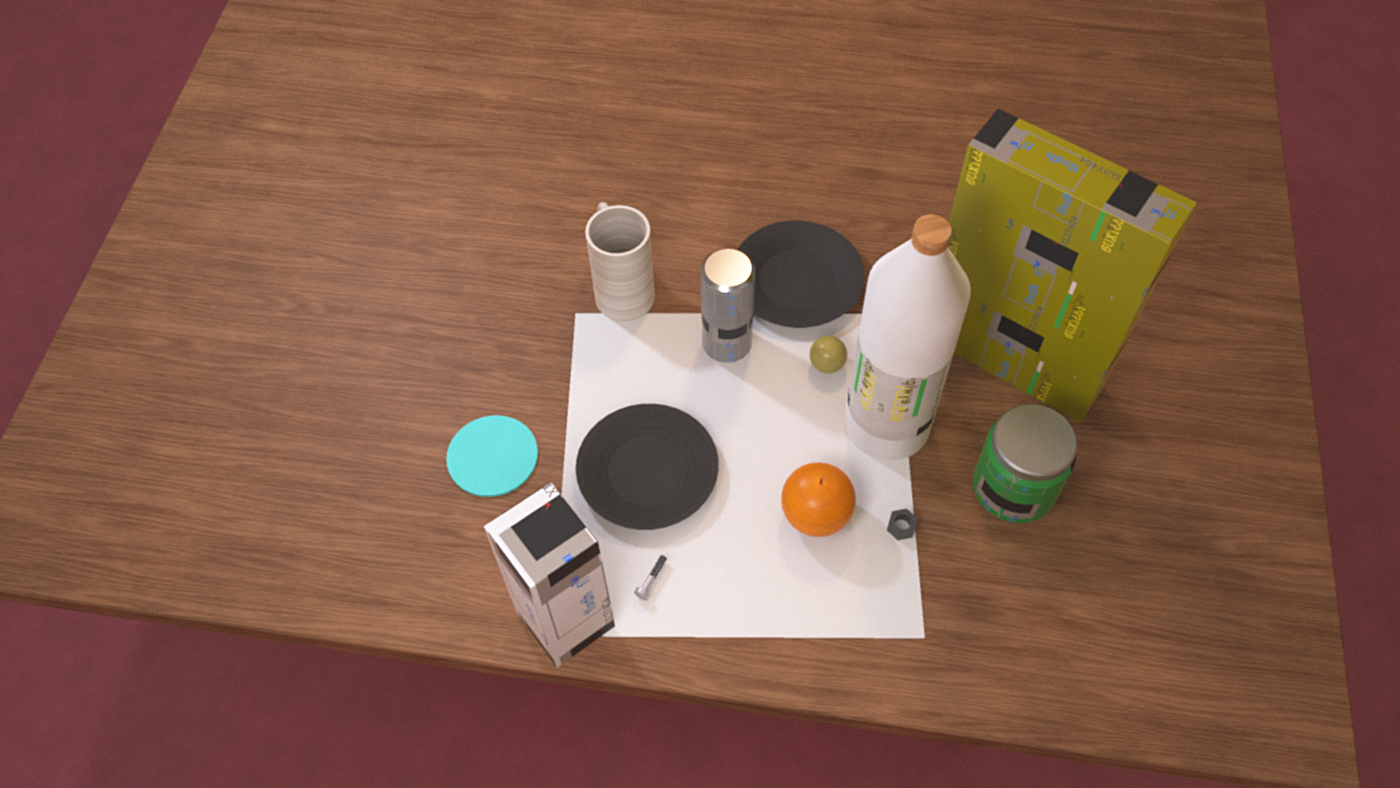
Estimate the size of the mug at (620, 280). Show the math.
Physical span ~ 12.2 cm
Endpoints: (615, 206), (624, 320)
Apparent span = sqrt((624 - 615)**2 + (320 - 206)**2) = 114 px
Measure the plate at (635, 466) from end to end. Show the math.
Physical span ~ 14.1 cm
Endpoints: (576, 466), (718, 466)
Apparent span = 718 - 576 = 142 px
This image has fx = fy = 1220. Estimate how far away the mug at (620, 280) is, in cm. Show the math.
Depth = focal length * physical span / apparent span = 1220 * 12.2 / 114 = 130.6 cm
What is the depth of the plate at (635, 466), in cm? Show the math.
Depth = focal length * physical span / apparent span = 1220 * 14.1 / 142 = 121.1 cm
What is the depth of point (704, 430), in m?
1.230
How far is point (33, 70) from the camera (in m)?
2.432
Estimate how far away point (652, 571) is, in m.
1.156
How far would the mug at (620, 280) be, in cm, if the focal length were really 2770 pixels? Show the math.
Depth = focal length * physical span / apparent span = 2770 * 12.2 / 114 = 296.4 cm
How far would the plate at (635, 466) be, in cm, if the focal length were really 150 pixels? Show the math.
Depth = focal length * physical span / apparent span = 150 * 14.1 / 142 = 14.9 cm
